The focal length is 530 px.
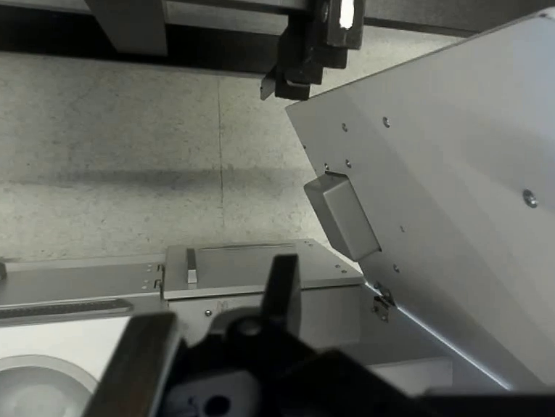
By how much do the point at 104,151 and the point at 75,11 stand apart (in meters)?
0.226

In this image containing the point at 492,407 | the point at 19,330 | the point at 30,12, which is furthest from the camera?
the point at 30,12

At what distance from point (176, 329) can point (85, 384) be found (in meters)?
0.483

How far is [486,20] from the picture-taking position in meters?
0.295

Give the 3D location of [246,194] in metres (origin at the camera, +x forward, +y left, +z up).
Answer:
(0.999, 0.055, 0.026)

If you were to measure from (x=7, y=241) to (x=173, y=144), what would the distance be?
1.019 feet

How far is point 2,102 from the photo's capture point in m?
0.930

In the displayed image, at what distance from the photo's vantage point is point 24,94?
3.061 ft

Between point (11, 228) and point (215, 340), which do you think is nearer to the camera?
point (215, 340)

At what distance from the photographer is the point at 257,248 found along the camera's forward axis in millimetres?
869

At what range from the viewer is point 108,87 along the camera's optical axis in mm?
949

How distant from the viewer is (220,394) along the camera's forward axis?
11.3cm

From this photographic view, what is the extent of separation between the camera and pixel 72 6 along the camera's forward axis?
92.2 centimetres

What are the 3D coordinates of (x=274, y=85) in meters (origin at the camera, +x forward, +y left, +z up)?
(0.337, 0.001, 0.077)

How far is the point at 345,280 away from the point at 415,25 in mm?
413

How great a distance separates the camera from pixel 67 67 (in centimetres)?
93.8

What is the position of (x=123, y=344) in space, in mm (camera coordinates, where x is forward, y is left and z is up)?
(112, 30, -27)

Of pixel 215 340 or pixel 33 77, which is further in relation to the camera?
pixel 33 77

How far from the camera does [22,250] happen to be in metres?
0.957

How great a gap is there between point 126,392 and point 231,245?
80.9 cm

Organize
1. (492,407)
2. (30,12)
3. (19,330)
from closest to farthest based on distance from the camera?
(492,407)
(19,330)
(30,12)

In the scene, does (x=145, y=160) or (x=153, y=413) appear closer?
(x=153, y=413)

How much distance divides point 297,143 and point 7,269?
505 millimetres
